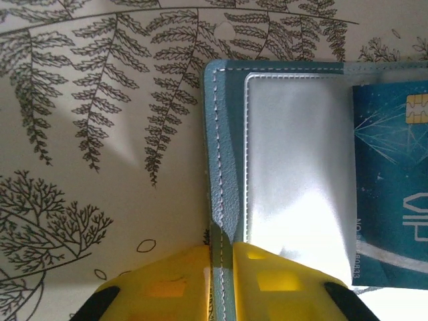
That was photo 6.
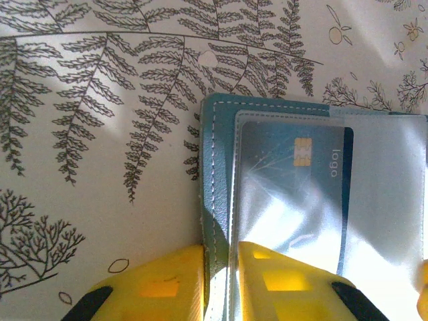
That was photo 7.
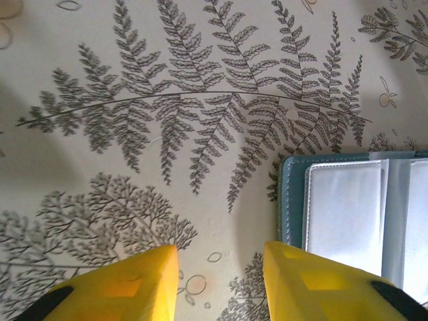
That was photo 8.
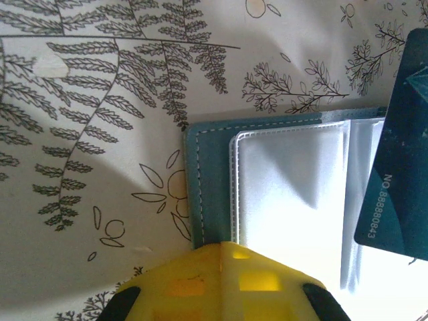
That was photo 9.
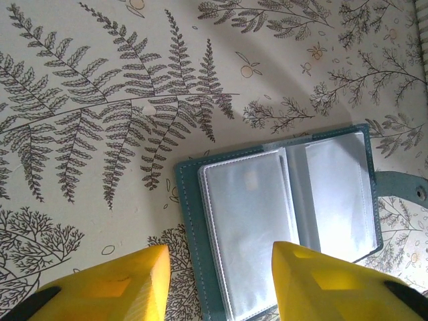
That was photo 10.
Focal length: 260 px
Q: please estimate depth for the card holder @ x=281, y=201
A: Approx. 16.3 centimeters.
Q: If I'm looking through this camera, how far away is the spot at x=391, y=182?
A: Approx. 19.8 centimeters.
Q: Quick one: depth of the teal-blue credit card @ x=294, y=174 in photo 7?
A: Approx. 10.0 centimeters.
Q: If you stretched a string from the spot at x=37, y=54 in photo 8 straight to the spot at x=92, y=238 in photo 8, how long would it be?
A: Approx. 6.4 centimeters.
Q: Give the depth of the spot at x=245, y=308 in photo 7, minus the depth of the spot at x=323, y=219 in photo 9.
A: -4.6 centimeters.
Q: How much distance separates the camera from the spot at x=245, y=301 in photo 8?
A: Approx. 12.2 centimeters.
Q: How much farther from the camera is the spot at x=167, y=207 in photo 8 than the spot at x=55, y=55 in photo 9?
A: 3.9 centimeters.
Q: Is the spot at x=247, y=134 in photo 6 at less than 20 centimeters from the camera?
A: Yes.
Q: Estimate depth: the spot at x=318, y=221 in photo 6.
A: Approx. 10.3 centimeters.
